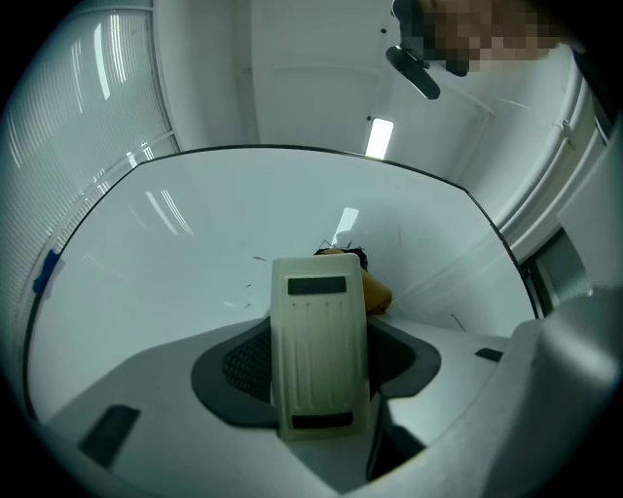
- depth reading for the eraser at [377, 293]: 9.6 centimeters.
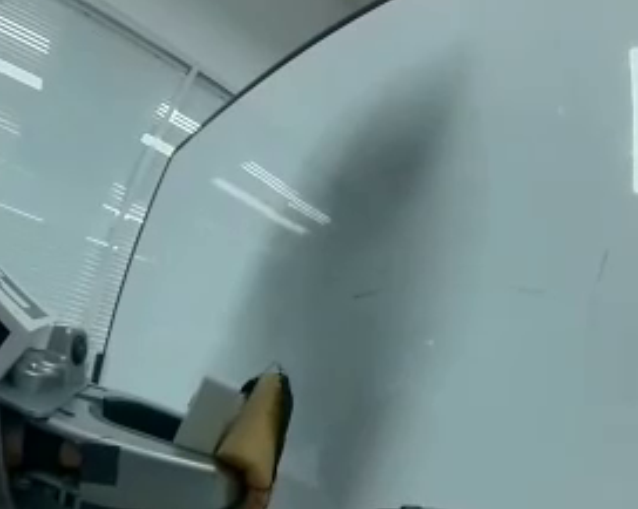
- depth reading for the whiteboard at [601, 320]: 13.3 centimeters.
